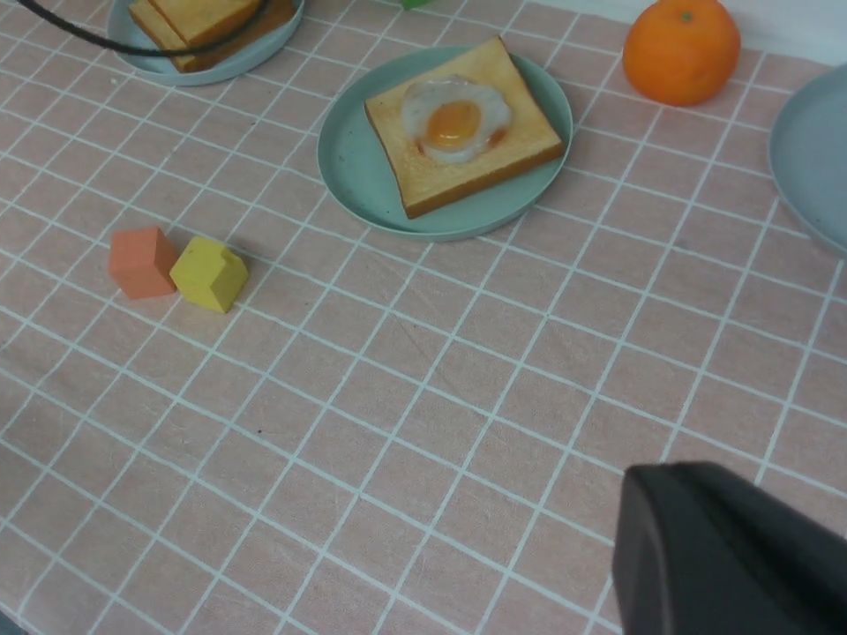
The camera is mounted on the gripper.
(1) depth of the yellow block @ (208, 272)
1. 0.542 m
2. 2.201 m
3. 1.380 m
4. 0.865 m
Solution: 1.
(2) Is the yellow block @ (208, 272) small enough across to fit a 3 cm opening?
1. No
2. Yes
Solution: 1.
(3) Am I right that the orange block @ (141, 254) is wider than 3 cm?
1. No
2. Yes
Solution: 2.
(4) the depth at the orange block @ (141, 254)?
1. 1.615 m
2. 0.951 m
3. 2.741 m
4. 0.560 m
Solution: 4.
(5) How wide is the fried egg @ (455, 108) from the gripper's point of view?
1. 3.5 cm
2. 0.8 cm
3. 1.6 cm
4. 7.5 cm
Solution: 4.
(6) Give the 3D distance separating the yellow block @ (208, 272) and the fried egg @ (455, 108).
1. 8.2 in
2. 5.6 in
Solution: 1.
